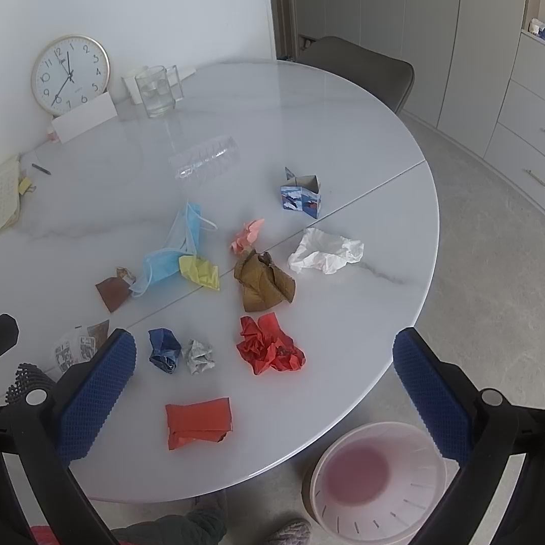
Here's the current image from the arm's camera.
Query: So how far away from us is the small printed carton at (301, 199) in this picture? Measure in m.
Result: Around 0.46 metres
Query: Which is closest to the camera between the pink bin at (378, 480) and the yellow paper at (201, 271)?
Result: The yellow paper
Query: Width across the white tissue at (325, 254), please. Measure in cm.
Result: Around 9 centimetres
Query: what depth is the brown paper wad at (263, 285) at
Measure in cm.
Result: Around 39 centimetres
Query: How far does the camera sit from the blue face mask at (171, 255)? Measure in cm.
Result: Around 41 centimetres
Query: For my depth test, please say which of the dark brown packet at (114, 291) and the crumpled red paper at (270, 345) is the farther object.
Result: The dark brown packet
